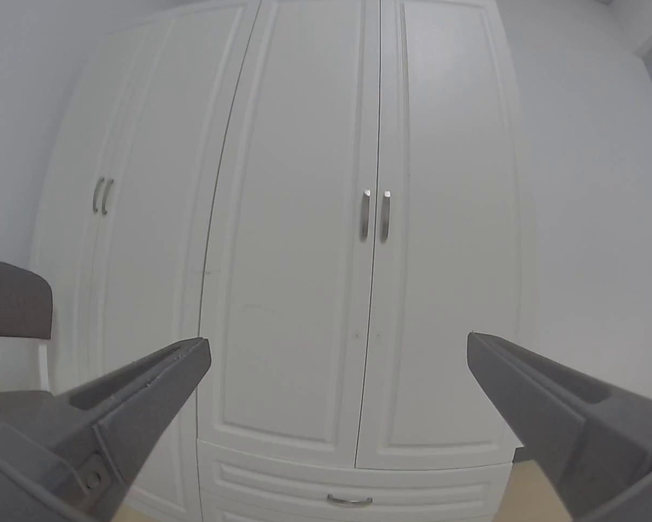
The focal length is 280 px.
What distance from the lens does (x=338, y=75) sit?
24.75 inches

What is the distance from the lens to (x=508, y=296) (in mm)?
582

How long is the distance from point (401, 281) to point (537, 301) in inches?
13.10

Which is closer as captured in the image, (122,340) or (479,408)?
(479,408)

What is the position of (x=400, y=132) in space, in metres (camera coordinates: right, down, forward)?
(0.180, -0.302, 0.611)

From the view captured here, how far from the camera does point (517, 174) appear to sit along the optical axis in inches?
22.72

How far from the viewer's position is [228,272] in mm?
653

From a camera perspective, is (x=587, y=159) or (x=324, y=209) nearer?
(x=324, y=209)

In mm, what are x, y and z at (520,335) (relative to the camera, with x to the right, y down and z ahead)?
(446, 191, 577)

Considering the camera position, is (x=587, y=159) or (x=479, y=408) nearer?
(x=479, y=408)

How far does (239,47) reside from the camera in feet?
2.169

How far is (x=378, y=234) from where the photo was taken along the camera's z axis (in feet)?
2.021

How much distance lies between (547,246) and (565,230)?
138mm

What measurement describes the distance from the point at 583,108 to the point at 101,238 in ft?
7.443

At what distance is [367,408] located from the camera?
2.021 feet

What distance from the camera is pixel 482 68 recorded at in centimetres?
58.3

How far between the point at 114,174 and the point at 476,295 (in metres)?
1.039

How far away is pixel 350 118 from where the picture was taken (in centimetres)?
62.4

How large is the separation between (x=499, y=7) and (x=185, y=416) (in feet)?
8.010

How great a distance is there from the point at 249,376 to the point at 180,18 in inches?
45.87

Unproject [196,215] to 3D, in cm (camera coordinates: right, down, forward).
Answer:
(-32.6, -10.6, 66.4)
